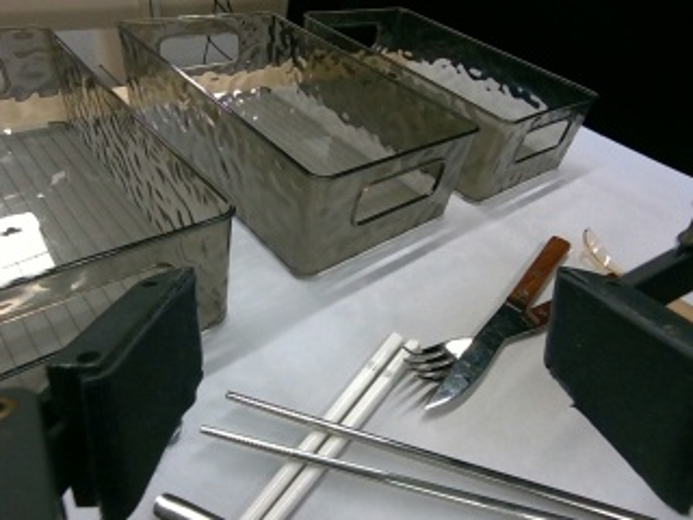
Which object lies further away from the lens, point (299, 144) or the wooden-handled knife at pixel (494, 330)? -> Point (299, 144)
how much deeper in the frame is point (557, 239) than point (683, 484) -> Approx. 29.5 centimeters
From the wooden-handled knife at pixel (494, 330), how far is point (683, 484)? -> Approx. 21.8 centimeters
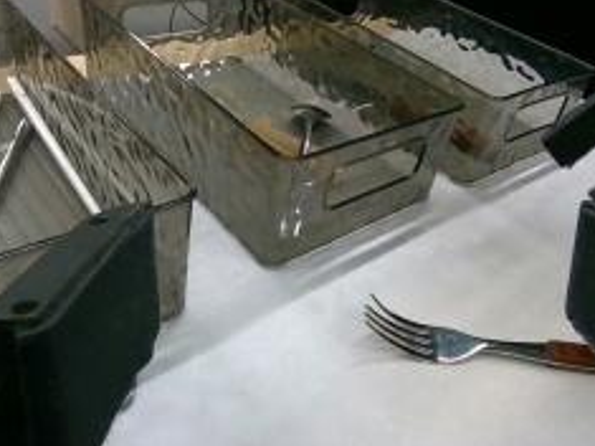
Which object lies further away from the lens, the fork at pixel (457, 343) or point (178, 44)? -> Point (178, 44)
how much deeper in the frame is point (251, 112) than point (196, 117) -> Approx. 13.0 centimeters
From point (178, 44), how far is the fork at pixel (457, 343)? -> Approx. 35.6 centimeters
